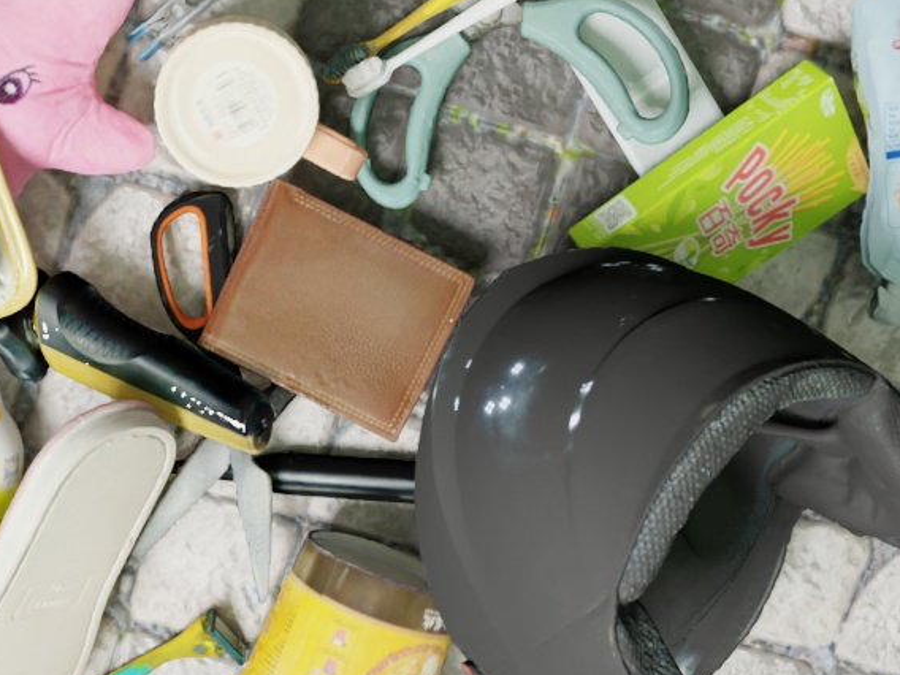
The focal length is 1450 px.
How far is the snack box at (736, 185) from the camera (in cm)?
78.6
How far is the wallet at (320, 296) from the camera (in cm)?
77.1
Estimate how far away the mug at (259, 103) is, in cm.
73.5
